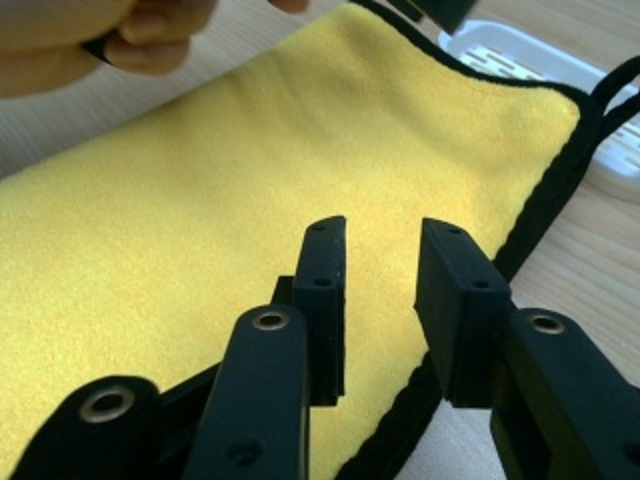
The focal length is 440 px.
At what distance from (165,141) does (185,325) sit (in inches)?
3.90

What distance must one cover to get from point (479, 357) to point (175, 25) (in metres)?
0.151

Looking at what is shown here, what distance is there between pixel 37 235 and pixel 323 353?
0.154m

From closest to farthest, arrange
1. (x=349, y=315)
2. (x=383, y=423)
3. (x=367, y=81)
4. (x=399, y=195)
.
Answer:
1. (x=383, y=423)
2. (x=349, y=315)
3. (x=399, y=195)
4. (x=367, y=81)

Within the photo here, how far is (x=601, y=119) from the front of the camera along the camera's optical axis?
19.7cm

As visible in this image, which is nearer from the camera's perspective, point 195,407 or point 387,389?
point 195,407

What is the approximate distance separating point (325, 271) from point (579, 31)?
385 millimetres

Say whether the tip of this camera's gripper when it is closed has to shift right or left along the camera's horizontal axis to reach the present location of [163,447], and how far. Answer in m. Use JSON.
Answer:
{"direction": "left", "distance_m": 0.036}

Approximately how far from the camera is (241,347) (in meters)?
0.063

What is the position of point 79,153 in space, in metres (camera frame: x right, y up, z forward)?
(-0.110, 0.040, 0.205)

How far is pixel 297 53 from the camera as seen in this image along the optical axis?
0.252 meters

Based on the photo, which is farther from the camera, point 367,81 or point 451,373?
point 367,81

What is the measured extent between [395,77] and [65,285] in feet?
0.625

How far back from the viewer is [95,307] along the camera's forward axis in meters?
0.163

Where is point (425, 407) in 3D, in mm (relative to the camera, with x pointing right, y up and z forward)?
(35, -56, 142)

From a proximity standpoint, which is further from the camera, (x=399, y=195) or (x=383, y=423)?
(x=399, y=195)

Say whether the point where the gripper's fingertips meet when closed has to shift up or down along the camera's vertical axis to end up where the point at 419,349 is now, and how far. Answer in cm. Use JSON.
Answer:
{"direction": "down", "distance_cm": 3.3}

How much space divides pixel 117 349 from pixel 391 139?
158 millimetres

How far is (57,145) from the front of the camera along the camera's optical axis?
23.2 cm

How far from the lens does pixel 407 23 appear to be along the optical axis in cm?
25.1

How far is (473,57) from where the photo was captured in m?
0.278

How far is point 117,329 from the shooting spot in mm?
159

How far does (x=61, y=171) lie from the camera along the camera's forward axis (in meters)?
0.197

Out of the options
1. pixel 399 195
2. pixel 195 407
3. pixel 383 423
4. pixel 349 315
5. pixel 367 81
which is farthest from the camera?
pixel 367 81

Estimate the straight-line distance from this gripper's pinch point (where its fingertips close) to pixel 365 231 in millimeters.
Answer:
79

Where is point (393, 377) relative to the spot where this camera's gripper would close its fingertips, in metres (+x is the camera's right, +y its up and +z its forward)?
(0.009, -0.040, 0.036)

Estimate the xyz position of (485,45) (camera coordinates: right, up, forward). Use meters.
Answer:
(0.112, 0.132, 0.285)
